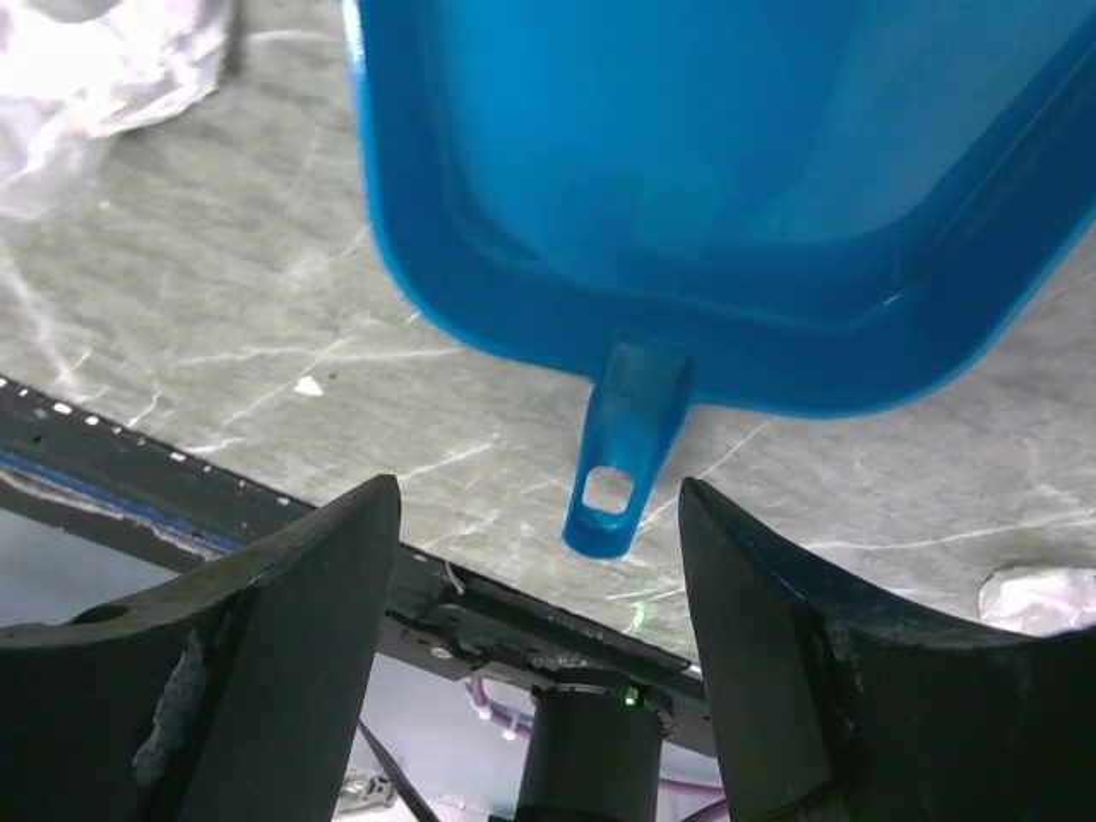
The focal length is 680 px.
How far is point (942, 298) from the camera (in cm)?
13.1
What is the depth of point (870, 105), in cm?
11.3
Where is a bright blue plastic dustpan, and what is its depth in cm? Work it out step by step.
Pixel: (781, 206)
Edges: (396, 279), (1043, 279)
Size in the image = 1043 - 396 = 647 px
Physical size ≈ 11.3 cm
Distance = focal length × physical size / size in the image = 680 × 11.3 / 647 = 11.9 cm
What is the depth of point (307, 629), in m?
0.094
